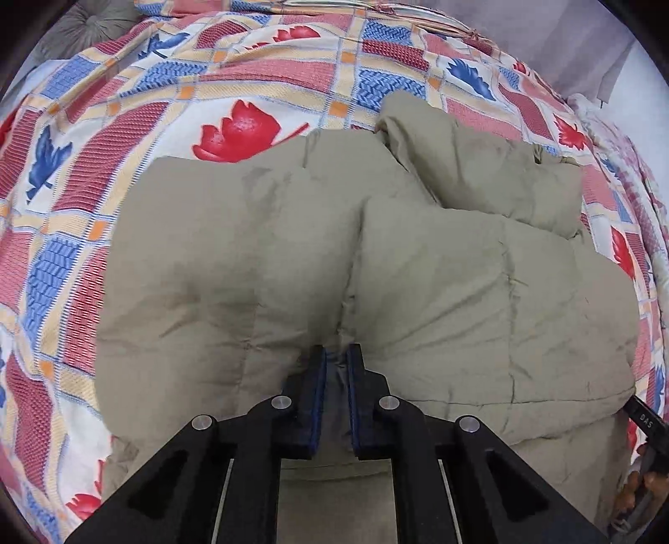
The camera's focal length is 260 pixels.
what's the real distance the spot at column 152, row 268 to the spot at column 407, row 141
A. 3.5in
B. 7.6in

B

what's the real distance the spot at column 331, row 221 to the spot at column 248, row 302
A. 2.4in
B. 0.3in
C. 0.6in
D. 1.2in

A

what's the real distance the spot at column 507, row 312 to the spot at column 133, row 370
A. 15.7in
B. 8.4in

B

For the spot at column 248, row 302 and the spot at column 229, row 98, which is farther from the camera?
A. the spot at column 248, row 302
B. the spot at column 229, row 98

B

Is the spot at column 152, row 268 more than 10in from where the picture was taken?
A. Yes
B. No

B

